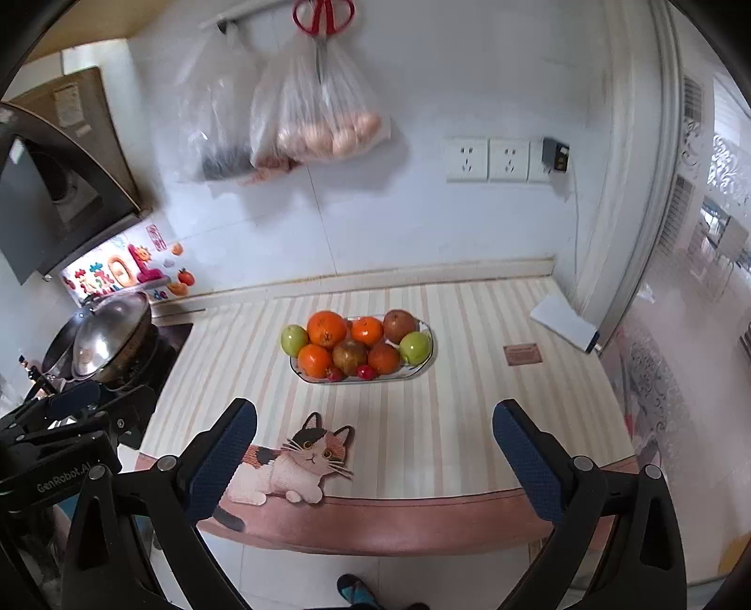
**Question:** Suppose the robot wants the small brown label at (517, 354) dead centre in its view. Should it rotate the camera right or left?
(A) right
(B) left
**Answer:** A

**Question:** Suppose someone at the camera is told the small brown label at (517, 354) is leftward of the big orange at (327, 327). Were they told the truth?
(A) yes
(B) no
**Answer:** B

